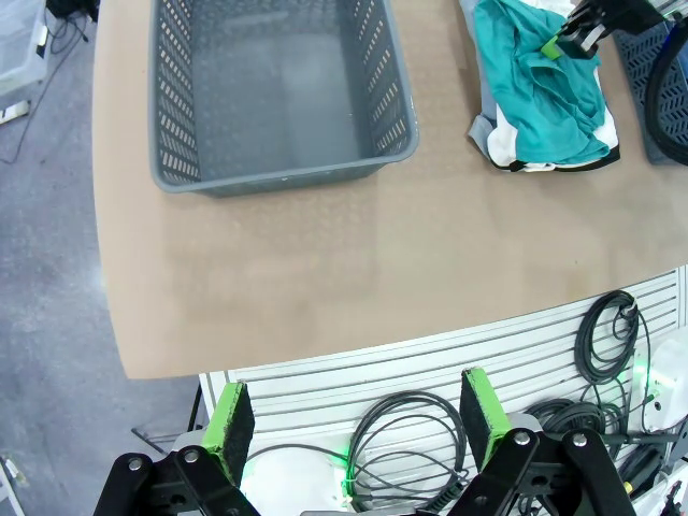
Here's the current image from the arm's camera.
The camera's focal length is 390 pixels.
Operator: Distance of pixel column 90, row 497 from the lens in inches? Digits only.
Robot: 49.5
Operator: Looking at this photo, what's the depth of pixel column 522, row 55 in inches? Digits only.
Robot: 14.6
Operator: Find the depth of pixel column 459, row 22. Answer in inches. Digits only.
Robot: 17.2
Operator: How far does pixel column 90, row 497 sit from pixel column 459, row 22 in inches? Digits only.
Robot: 81.8
